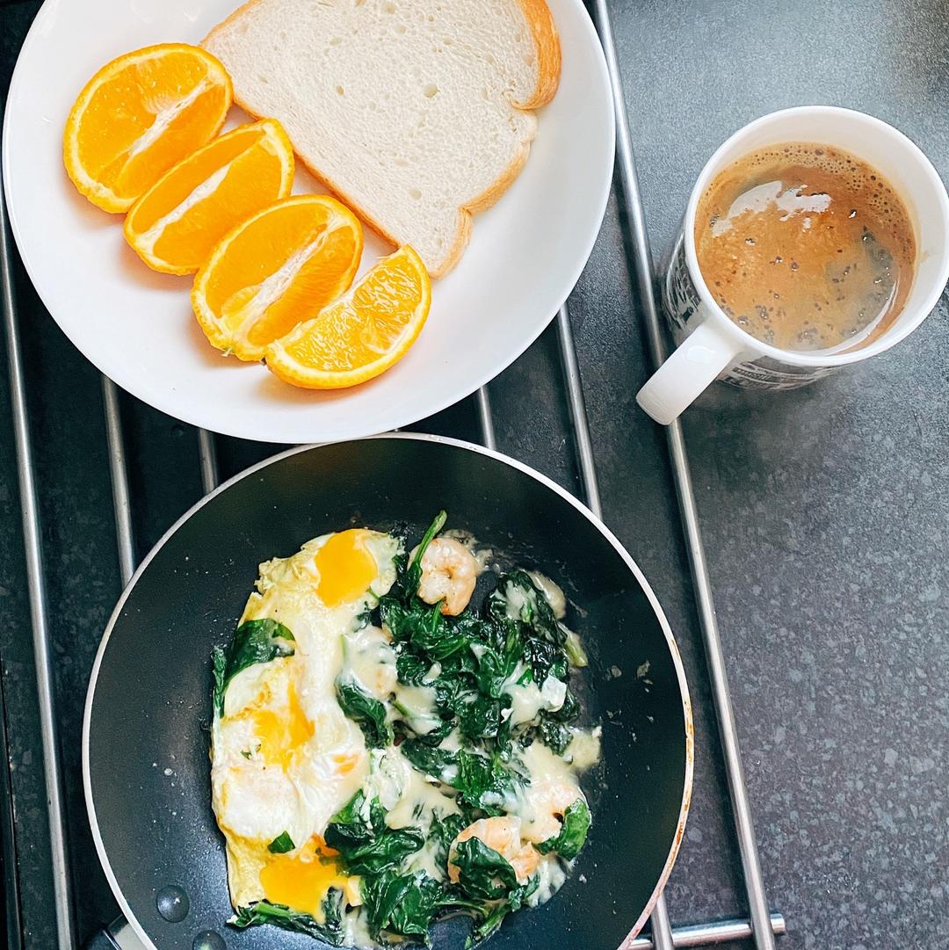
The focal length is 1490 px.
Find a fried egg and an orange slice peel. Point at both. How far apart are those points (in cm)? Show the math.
Fried egg: pixel (296, 722), depth: about 56.7 cm
Orange slice peel: pixel (142, 120), depth: about 54.2 cm
Difference across the image: about 22.9 cm
Depth difference = 56.7 - 54.2 = 2.5 cm
Distance = sqrt(difference across the image^2 + depth difference^2) = sqrt(22.9^2 + 2.5^2) = 23.0 cm
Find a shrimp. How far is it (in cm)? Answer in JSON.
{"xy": [500, 844], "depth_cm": 55.9}
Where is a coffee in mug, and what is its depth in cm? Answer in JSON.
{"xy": [805, 246], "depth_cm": 55.0}
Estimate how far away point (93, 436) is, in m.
0.59
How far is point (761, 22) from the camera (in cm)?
60.1
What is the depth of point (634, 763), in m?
0.57
